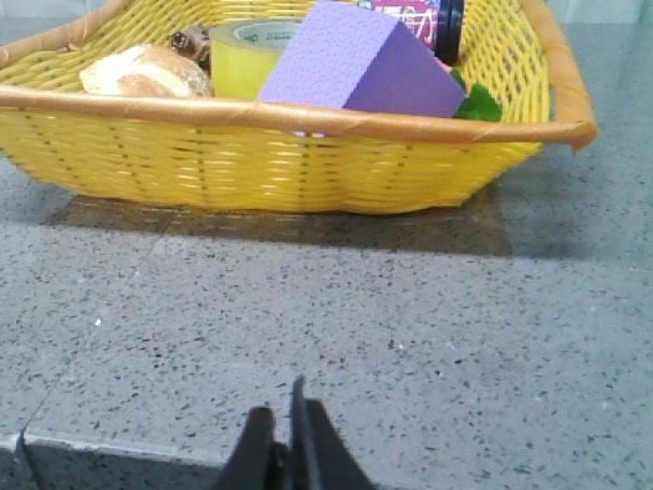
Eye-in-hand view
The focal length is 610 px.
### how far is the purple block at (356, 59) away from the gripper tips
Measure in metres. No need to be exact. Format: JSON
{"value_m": 0.19}

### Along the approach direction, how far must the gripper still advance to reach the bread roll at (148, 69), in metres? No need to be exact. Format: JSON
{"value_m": 0.25}

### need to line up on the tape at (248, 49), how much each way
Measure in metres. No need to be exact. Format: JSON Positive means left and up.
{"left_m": 0.02, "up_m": 0.07}

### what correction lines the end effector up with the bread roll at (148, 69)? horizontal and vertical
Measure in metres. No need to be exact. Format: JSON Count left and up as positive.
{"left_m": 0.07, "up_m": 0.06}

